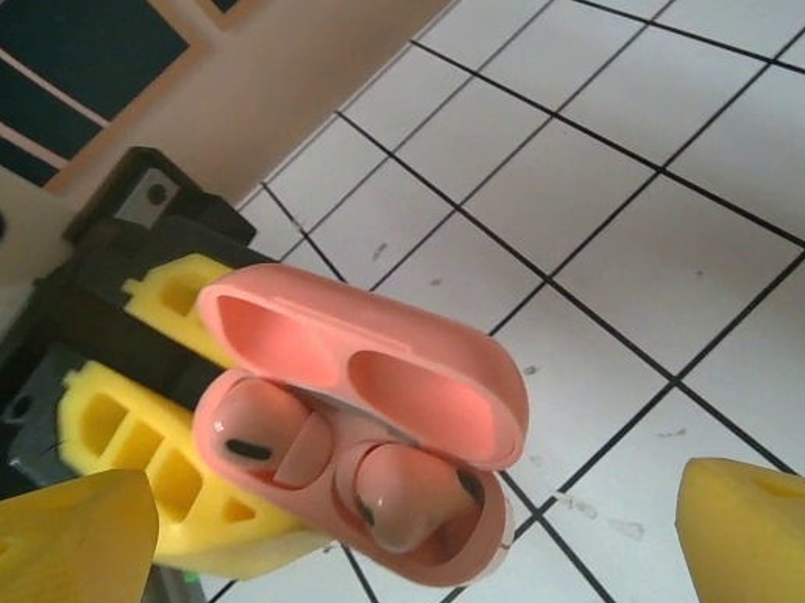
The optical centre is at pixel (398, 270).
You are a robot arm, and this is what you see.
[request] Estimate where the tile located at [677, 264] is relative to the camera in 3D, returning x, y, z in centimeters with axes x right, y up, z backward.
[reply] (16.0, 0.3, -35.3)
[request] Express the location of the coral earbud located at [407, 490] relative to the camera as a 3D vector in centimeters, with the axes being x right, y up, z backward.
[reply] (0.1, -3.2, -8.9)
